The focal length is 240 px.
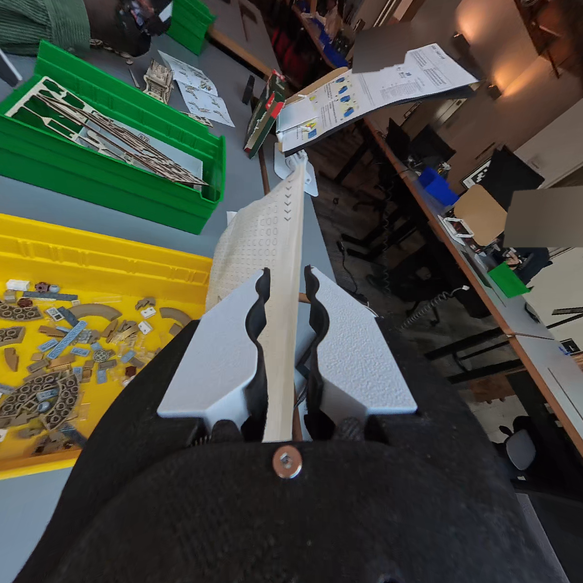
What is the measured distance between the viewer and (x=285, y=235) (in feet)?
0.646

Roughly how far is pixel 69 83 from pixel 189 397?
604mm

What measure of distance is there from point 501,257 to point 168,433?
2.308m

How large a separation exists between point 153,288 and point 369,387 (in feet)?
1.134

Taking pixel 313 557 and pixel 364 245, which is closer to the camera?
pixel 313 557

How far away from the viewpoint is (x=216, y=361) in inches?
3.04

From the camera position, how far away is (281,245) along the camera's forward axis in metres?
0.200

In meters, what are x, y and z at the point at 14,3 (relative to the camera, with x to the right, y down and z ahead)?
(-0.465, -0.485, 0.411)

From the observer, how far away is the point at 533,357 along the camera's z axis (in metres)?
1.119

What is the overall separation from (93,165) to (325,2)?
5.615 metres

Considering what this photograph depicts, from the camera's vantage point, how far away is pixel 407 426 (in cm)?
6.0

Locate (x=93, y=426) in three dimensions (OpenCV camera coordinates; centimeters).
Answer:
(-20.9, 14.2, 25.8)

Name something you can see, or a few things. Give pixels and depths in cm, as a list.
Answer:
- white paper bag (277,284): 20.1 cm
- tray (104,255): 27.9 cm

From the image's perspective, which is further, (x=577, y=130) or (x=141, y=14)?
(x=577, y=130)

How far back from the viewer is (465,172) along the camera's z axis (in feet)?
15.964

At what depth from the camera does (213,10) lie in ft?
3.708

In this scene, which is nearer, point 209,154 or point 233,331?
point 233,331

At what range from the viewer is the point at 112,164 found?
0.324 meters
